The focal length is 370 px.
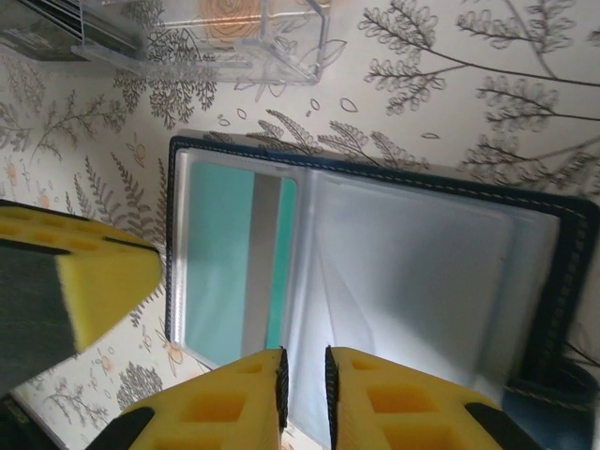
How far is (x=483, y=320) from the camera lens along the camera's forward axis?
9.9 centimetres

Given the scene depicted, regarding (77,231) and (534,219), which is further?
(77,231)

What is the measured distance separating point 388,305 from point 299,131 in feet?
0.222

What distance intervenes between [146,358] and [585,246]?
21.1 cm

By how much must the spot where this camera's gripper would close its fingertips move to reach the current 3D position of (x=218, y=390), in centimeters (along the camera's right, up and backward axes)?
(-1.7, 0.4, 2.3)

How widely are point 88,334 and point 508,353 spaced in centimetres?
13.0

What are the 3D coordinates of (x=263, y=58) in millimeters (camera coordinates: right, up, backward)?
(-15, 63, -137)

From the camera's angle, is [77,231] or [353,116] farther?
[77,231]

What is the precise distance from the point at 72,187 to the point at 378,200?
21.0 centimetres

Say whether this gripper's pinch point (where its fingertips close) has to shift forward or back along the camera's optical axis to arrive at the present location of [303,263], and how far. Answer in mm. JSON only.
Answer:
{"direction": "forward", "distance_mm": 34}

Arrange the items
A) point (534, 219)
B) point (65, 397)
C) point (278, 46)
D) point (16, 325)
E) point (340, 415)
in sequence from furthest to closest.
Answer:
point (65, 397) > point (278, 46) > point (16, 325) > point (534, 219) > point (340, 415)

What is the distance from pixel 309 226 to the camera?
0.408 feet

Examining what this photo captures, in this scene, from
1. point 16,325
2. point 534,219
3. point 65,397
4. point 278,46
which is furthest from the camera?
point 65,397

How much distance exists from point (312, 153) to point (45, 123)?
0.705 feet

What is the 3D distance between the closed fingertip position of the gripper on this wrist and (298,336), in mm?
39

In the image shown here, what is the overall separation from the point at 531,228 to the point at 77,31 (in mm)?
185

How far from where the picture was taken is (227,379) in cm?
7.3

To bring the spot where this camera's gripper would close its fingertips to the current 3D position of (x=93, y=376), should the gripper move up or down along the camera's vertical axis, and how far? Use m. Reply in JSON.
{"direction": "down", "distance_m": 0.069}

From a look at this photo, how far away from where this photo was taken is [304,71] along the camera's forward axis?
0.129m

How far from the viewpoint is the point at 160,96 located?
0.570 ft

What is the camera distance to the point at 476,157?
0.334ft

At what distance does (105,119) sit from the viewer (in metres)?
0.203

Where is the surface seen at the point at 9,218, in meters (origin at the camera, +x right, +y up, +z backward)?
(-0.106, 0.002, -0.131)

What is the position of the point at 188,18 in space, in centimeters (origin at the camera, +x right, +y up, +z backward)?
(-4.9, 9.0, -15.7)

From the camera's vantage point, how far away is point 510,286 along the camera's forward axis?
9.5 cm

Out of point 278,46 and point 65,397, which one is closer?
point 278,46

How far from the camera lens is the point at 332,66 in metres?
0.123
